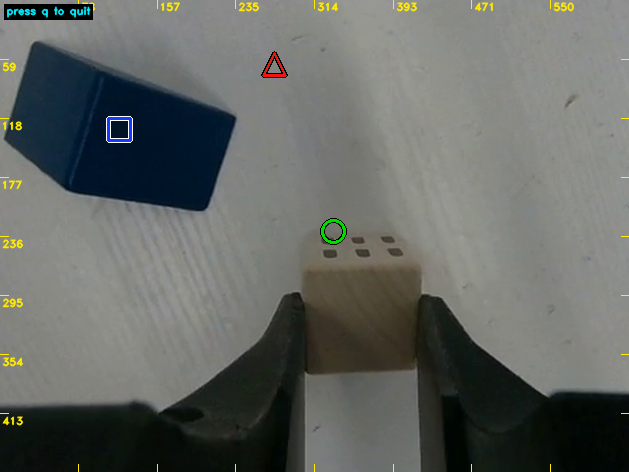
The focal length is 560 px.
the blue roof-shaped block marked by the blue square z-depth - 5.5 inches
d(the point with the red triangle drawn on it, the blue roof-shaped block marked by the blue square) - 1.8 inches
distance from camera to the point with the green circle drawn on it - 6.7 inches
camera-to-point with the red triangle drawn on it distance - 6.3 inches
